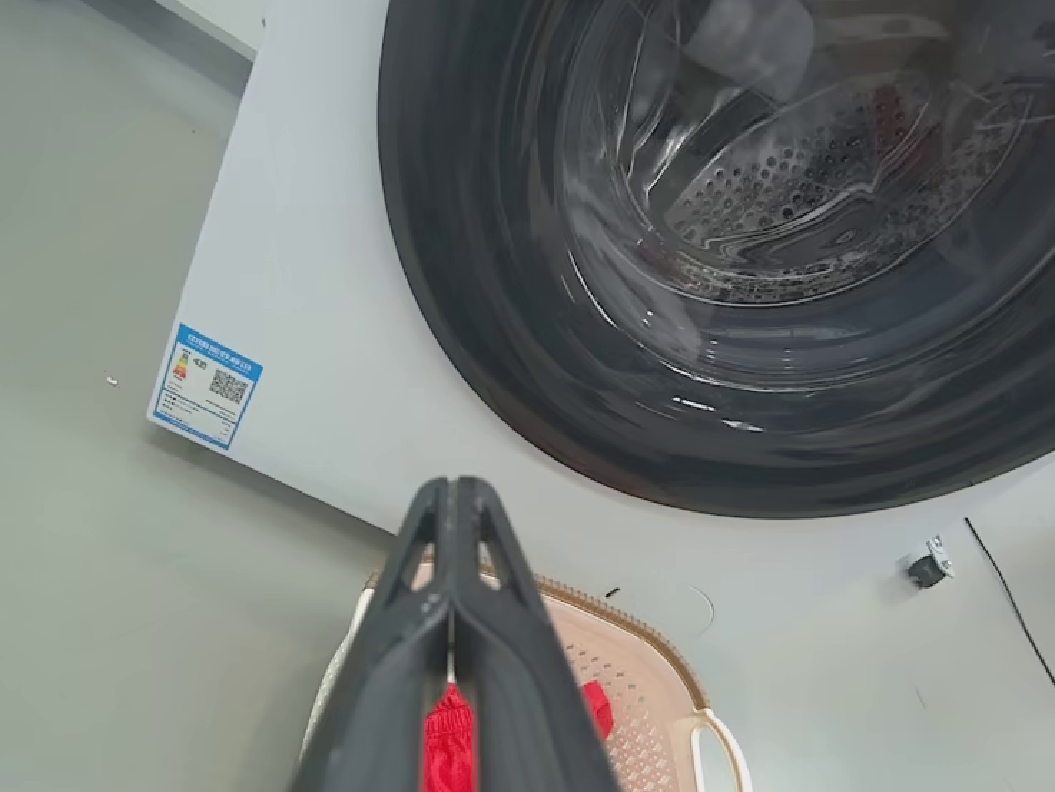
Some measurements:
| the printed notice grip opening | 70 millimeters |
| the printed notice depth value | 566 millimeters |
